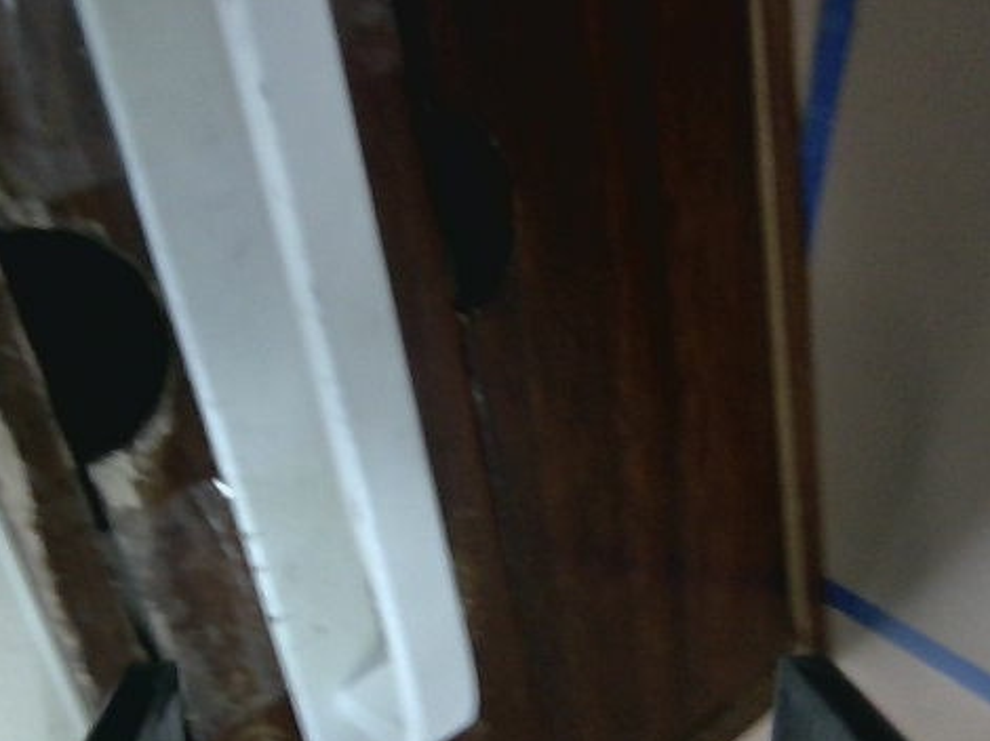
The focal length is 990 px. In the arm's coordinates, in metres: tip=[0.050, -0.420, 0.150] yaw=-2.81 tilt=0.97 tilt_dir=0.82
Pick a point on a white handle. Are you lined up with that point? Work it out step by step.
White handle: pixel (357, 636)
Going straight down, the gripper lands at: (979, 355)
Gap right in the image ≈ -0.030 m
Gap up in the image ≈ -0.016 m
Image right, in the arm's axes = (cos(yaw), sin(yaw)) = (cos(-2.81), sin(-2.81)) = (-0.946, -0.326)
Image up, in the arm's axes = (-sin(yaw), cos(yaw)) = (0.326, -0.946)
Move = gap right × image right + gap up × image up = -0.030 × (-0.946, -0.326) + (-0.016) × (0.326, -0.946) = (0.023, 0.025) m
New position = tip + move = (0.050, -0.420) + (0.023, 0.025) = (0.073, -0.395) m
Distance to move = √(0.023² + 0.025²) = 0.034 m
Lined up (within 0.02 m)? 0.034 ≥ 0.02, so no
